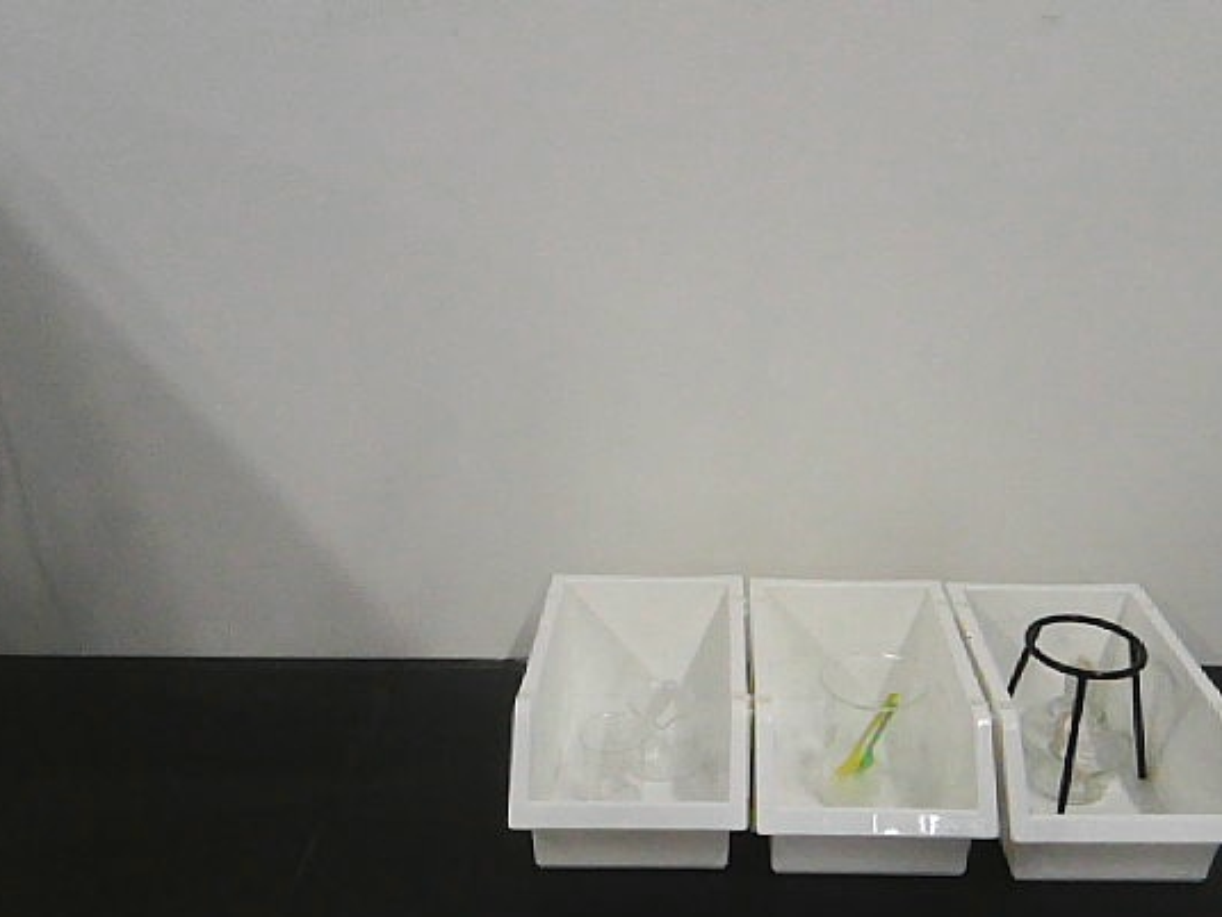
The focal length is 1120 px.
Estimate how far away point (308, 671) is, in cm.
99.7
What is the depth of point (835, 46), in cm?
79.8
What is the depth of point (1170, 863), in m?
0.744
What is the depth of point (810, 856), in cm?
74.6
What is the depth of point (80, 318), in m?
0.881
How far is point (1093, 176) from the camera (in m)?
0.833
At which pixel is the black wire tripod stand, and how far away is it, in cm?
(1027, 653), 88.8 cm
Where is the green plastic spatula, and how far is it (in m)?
(865, 753), 0.822 m
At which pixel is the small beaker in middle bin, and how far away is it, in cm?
(853, 685), 90.3 cm
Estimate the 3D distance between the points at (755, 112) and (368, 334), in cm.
34.4
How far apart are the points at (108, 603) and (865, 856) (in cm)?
69.4
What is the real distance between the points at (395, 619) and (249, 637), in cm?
13.9
